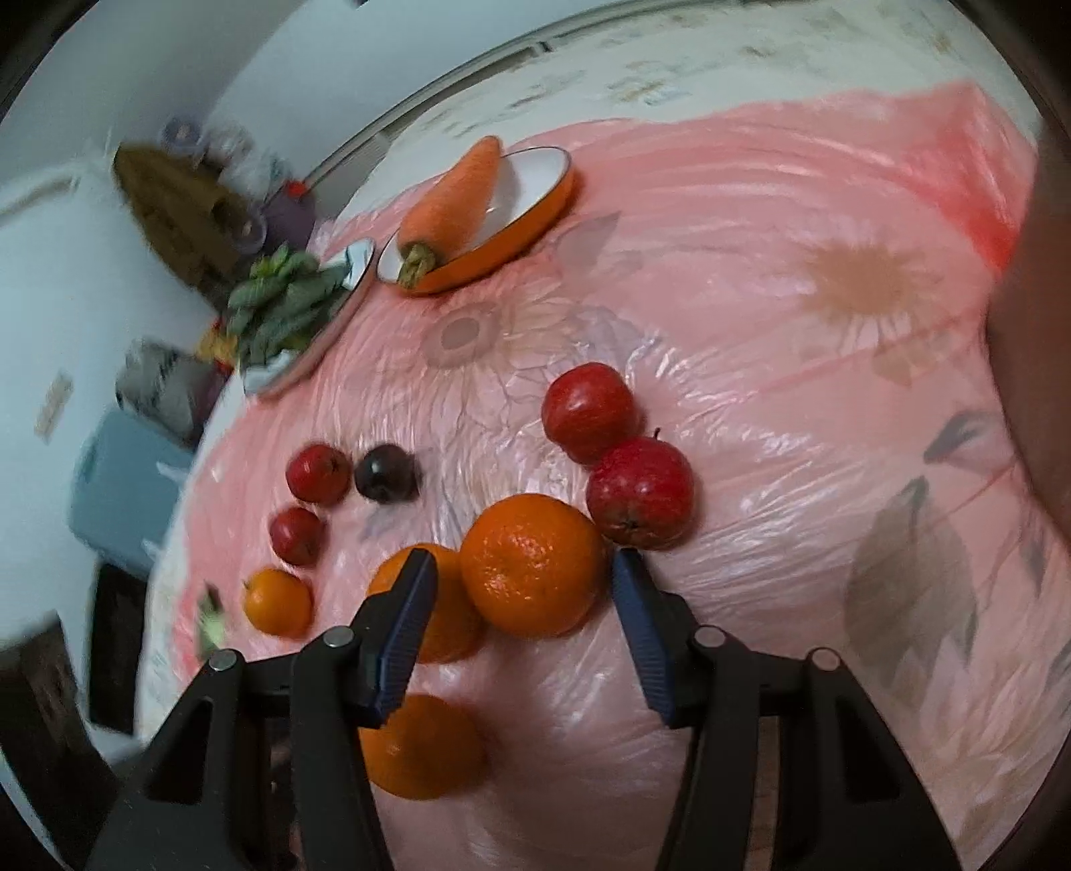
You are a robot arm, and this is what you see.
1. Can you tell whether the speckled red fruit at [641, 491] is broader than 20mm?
yes
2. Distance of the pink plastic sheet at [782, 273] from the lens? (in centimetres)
roughly 13.1cm
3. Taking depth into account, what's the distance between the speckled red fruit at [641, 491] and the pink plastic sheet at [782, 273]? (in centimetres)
roughly 11.2cm
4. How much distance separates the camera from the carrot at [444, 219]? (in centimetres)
roughly 22.7cm
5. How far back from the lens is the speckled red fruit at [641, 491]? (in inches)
roughly 4.1in
